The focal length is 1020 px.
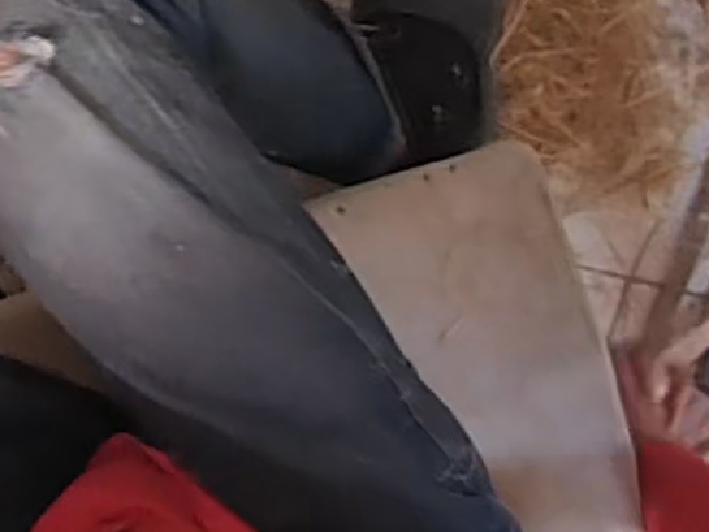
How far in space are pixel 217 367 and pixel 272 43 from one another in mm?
225

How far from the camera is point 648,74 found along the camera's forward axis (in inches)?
35.33

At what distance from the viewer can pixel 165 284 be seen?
17.91 inches

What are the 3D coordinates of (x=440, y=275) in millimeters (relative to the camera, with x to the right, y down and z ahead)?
(57, 6, 676)

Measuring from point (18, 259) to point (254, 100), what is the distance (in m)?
0.18

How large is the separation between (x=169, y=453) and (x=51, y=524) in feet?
0.23

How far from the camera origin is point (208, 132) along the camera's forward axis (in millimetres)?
475

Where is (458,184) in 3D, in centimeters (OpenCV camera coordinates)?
(6.9, -5.4, 68.3)

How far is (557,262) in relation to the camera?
0.71m

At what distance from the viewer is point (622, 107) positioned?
2.954 ft

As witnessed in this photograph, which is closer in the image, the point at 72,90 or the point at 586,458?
the point at 72,90

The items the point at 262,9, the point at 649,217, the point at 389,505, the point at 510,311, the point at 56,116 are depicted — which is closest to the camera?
the point at 56,116

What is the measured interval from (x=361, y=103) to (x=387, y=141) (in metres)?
0.04

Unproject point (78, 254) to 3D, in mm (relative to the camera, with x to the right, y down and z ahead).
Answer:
(-120, -5, 442)

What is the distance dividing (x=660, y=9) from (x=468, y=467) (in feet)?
1.73

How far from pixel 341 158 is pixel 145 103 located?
26.4 cm

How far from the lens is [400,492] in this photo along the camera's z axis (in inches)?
19.50

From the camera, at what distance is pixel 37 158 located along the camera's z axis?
0.42m

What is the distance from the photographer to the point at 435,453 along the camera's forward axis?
51.8 cm

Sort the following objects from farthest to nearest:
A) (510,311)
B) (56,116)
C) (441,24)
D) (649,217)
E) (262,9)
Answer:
(649,217) → (441,24) → (510,311) → (262,9) → (56,116)

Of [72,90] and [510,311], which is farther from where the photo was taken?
[510,311]

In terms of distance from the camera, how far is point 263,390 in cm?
48.1

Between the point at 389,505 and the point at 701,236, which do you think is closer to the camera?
the point at 389,505
